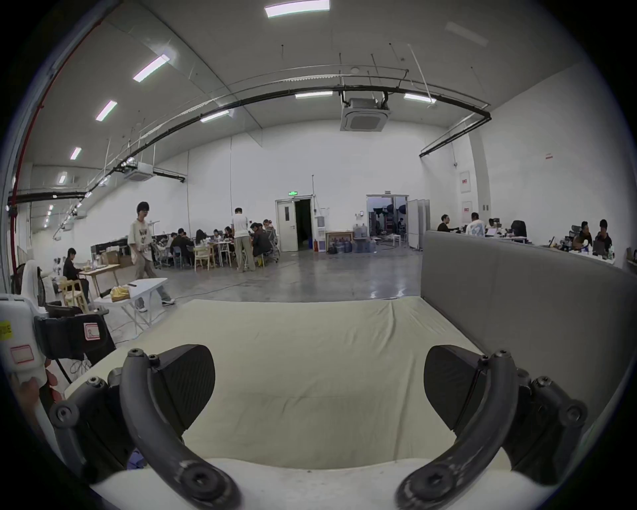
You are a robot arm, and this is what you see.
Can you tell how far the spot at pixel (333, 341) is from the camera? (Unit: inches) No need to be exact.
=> 35in
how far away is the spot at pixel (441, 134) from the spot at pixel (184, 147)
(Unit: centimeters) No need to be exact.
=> 1148cm
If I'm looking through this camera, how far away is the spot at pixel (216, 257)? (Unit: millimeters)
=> 5618mm
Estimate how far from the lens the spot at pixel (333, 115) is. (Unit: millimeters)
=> 5919mm
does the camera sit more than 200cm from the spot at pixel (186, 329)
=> no
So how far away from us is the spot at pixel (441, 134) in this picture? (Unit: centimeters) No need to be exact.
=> 589cm
